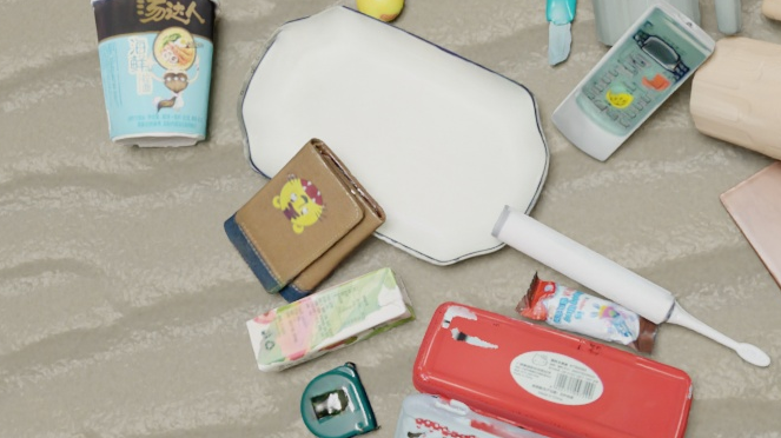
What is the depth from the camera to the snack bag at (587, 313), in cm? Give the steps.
Edges: (524, 294), (654, 342)
Real size parallel to the image plane ≈ 10.4 cm
Size in pixels = √((654 − 524)² + (342 − 294)²) = 139 px
Focal length ≈ 1080 px
Depth = focal length × real size / size in pixels = 1080 × 10.4 / 139 = 80.8 cm
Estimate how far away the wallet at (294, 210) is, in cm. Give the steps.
Edges: (252, 273), (354, 176)
Real size parallel to the image plane ≈ 11.0 cm
Size in pixels = √((354 − 252)² + (273 − 176)²) = 141 px
Depth = focal length × real size / size in pixels = 1080 × 11.0 / 141 = 84.3 cm
